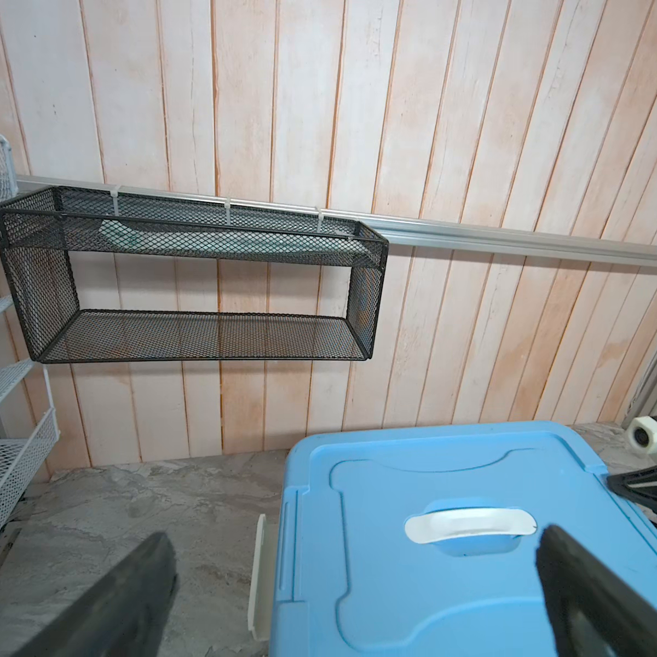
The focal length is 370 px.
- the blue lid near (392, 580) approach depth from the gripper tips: 118 mm.
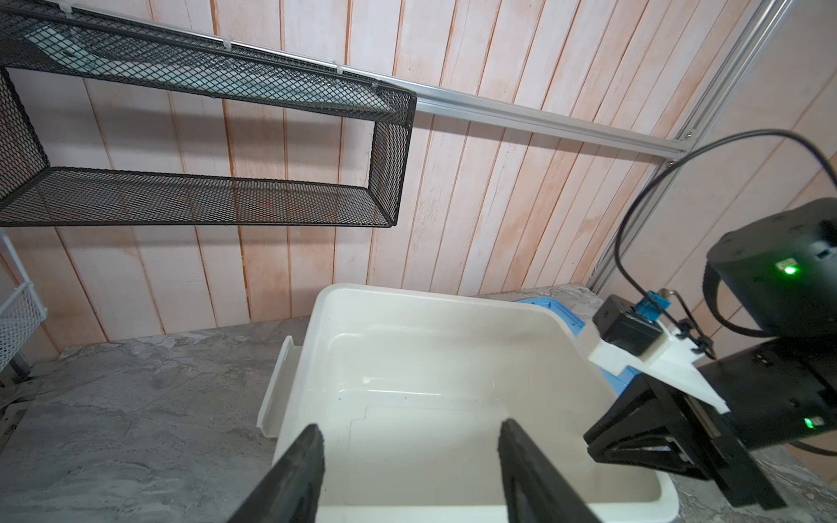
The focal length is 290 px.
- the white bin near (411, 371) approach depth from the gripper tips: 250 mm.
